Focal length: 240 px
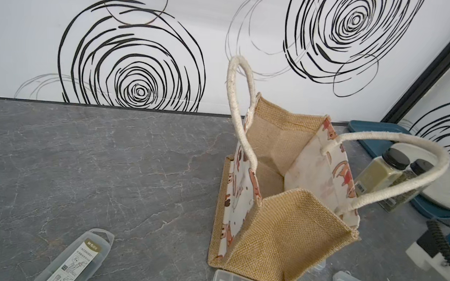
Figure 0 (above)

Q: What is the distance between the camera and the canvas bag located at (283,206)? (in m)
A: 0.291
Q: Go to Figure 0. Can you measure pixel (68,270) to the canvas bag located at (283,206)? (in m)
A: 0.260
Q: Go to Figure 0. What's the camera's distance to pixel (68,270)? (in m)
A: 0.258
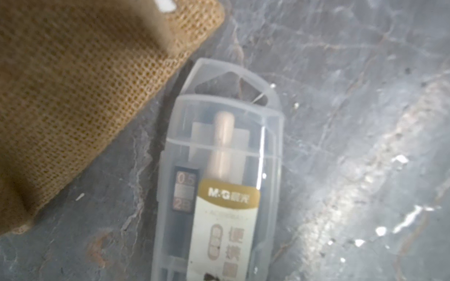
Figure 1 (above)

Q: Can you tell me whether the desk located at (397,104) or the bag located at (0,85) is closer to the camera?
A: bag
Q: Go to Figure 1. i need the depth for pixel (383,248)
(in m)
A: 0.106
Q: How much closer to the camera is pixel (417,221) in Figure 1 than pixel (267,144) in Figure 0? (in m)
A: 0.333
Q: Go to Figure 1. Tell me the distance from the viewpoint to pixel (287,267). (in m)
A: 0.108
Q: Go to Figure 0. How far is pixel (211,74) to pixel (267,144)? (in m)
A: 0.236
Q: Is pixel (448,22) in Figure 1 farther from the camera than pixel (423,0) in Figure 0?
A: No
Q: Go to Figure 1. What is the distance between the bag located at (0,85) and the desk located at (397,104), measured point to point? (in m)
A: 0.135
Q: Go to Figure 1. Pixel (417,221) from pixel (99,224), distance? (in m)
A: 0.134
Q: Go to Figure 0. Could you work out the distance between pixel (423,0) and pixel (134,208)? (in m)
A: 0.735
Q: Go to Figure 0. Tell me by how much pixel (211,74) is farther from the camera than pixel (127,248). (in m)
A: 0.267
